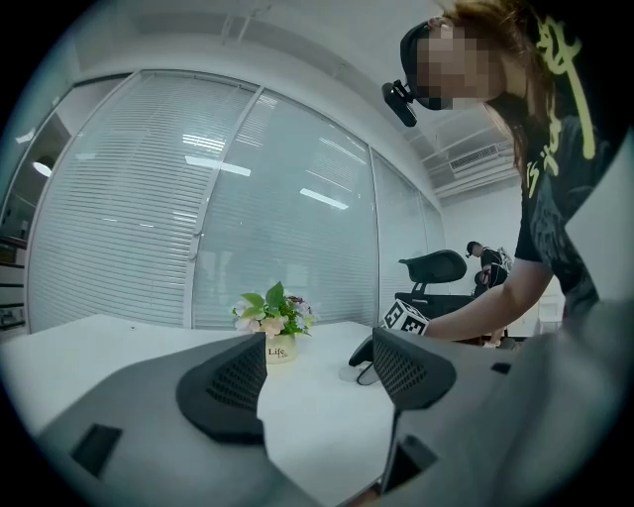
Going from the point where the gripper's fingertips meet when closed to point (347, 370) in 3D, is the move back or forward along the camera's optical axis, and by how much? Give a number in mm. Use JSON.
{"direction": "forward", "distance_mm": 198}

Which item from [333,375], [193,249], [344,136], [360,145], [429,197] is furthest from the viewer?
[429,197]

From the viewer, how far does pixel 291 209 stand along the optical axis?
74.1 centimetres

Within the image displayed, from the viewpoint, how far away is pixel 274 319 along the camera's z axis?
1.095 feet

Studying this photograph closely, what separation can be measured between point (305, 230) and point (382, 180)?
1.035m

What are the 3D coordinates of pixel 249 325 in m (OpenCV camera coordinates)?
(-0.155, 0.156, 0.300)

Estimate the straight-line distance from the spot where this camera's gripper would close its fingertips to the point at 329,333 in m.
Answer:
0.562

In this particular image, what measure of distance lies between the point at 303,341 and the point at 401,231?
129.0 cm

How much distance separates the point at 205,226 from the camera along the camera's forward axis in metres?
0.514

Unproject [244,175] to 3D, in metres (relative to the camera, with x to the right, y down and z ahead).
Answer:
(-0.357, -0.387, 0.625)

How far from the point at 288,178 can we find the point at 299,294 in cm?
61.6

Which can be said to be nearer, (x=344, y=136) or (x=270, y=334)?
(x=270, y=334)

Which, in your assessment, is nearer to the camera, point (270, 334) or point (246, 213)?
point (270, 334)

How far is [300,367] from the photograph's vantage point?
12.42 inches

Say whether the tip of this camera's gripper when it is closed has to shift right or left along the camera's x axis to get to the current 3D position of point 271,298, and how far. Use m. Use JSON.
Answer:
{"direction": "left", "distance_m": 0.123}

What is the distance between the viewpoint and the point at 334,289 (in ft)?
2.669

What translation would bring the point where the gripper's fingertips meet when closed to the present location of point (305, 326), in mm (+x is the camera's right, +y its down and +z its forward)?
(-39, 120, 237)

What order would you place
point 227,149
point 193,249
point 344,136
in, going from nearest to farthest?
point 193,249
point 227,149
point 344,136

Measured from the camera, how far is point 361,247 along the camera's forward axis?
97.0 cm

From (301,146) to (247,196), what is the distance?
53.2 centimetres

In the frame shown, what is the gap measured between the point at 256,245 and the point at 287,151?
1.989ft

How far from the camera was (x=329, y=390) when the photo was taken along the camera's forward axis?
9.20 inches

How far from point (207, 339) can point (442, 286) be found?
259.0 centimetres

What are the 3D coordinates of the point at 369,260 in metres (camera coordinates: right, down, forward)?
(0.348, 0.035, 0.996)

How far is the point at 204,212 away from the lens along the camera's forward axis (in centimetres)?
51.0

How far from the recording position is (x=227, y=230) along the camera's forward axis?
0.564 m
